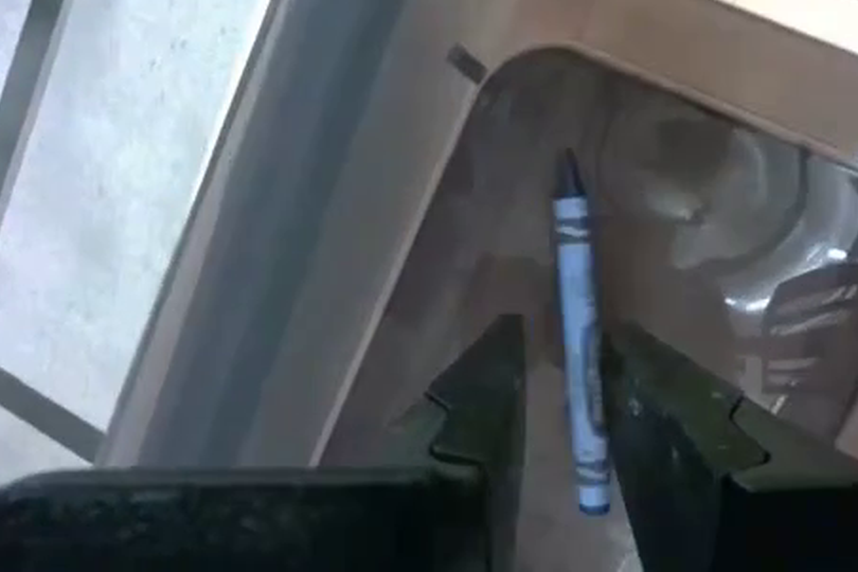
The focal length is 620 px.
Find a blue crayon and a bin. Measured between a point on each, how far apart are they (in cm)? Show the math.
Blue crayon: at (574, 326), depth ≈ 15.4 cm
Bin: at (372, 175), depth ≈ 17.4 cm
Gap in the image plane ≈ 6.8 cm
Depth gap = 17.4 − 15.4 = 2.0 cm
Straight-line distance = √(gap in the image plane² + depth gap²) = √(6.8² + 2.0²) = 7.1 cm
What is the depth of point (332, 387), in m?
0.180
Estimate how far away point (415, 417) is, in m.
0.069
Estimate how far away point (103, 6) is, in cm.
104.8
